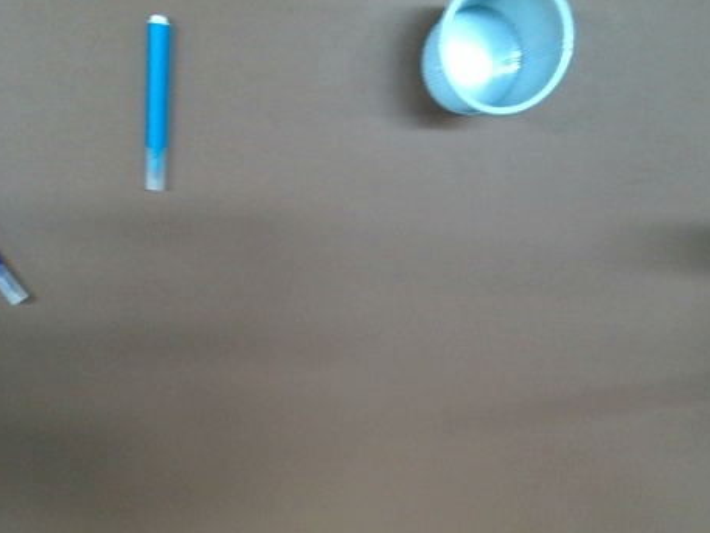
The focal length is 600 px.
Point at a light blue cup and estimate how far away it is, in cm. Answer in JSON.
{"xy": [496, 52], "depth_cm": 48.3}
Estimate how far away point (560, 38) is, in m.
0.404
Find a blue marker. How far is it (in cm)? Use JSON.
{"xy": [159, 27], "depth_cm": 45.7}
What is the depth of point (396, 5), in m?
0.471
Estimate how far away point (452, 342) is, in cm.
57.6
